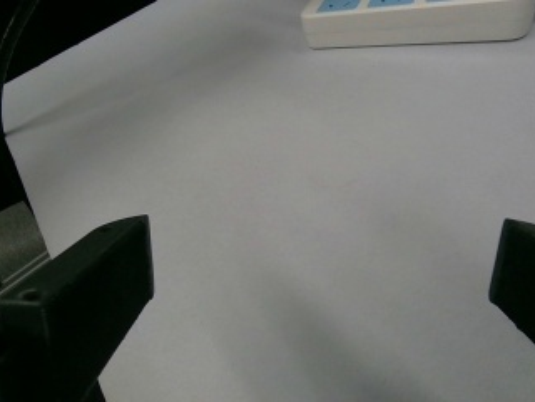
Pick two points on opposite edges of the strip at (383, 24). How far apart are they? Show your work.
Actual span ≈ 16.1 cm
Edge pixels: (303, 24), (532, 24)
Apparent span = 532 - 303 = 229 px
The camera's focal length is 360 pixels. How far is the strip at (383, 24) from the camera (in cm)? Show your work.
Distance = focal length · actual span / apparent span = 360 · 16.1 / 229 = 25.3 cm
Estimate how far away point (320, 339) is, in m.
0.154
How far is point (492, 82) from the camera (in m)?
0.223
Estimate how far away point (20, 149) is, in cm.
35.5
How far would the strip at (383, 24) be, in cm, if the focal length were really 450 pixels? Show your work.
Distance = focal length · actual span / apparent span = 450 · 16.1 / 229 = 31.6 cm
